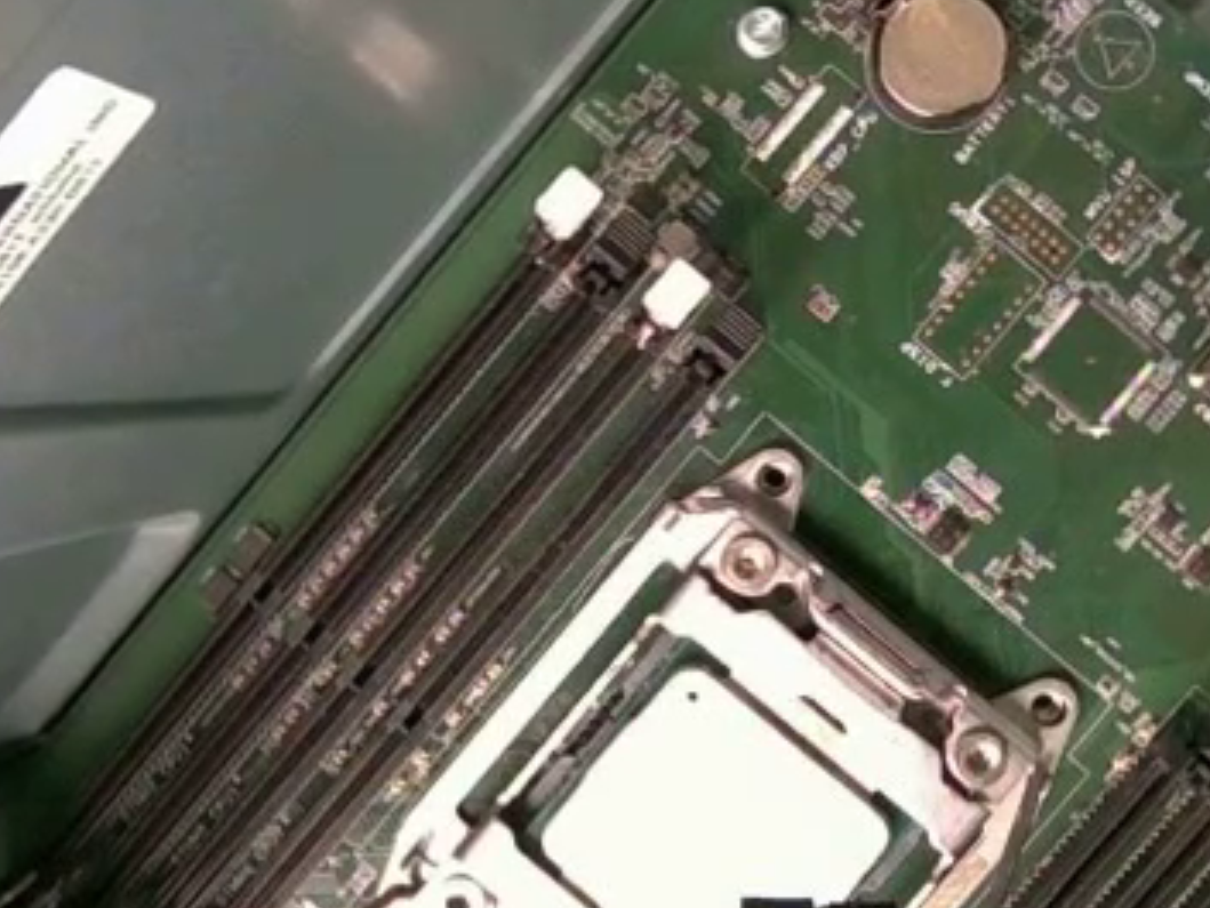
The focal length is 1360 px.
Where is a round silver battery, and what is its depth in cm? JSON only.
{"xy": [937, 59], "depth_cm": 20.5}
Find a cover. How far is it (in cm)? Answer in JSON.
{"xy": [803, 594], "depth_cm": 20.8}
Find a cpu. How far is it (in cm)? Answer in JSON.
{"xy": [711, 800], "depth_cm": 20.6}
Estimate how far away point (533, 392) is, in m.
0.211
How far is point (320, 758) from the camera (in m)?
0.214
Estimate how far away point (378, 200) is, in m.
0.180
